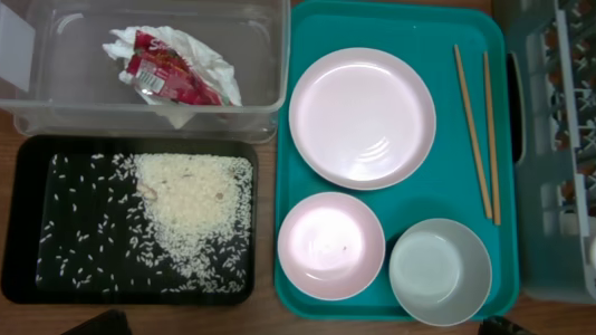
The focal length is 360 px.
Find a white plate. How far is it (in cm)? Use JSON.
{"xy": [363, 113], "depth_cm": 47.3}
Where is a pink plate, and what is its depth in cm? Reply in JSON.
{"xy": [330, 239], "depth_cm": 45.0}
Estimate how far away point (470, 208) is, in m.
0.471
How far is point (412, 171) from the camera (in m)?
0.448
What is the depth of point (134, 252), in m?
0.432
